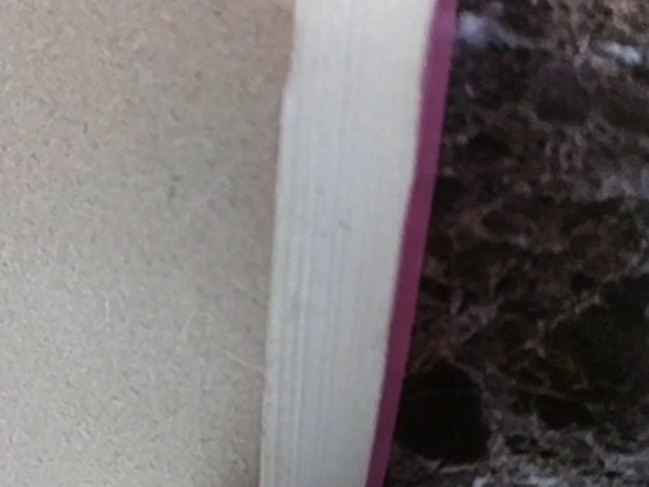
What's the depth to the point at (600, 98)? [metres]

0.067 m

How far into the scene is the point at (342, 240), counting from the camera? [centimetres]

7.9 cm

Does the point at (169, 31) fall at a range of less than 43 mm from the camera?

nope

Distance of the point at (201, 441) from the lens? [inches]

3.6 in

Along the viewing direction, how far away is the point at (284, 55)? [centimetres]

7.5 cm

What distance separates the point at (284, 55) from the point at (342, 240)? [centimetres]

2.6 cm

